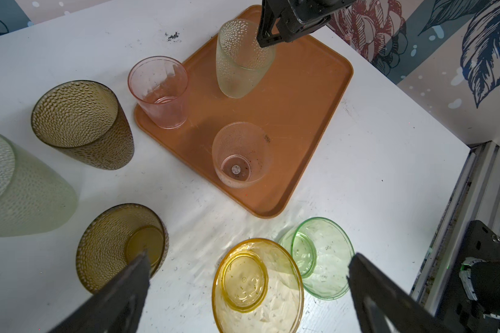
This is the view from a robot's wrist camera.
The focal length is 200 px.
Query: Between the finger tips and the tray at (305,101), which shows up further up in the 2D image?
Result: The tray at (305,101) is further up in the 2D image.
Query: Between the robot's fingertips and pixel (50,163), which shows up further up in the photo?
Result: Pixel (50,163) is further up in the photo.
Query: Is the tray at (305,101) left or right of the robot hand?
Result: Confirmed: right.
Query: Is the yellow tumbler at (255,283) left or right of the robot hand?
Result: Confirmed: right.
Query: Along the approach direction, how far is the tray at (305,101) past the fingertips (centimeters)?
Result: 32.3 centimeters more.
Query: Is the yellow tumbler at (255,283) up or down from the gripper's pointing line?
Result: Shift down.
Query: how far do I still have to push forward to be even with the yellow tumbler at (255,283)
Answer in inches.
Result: 3.9 inches in the pointing direction.
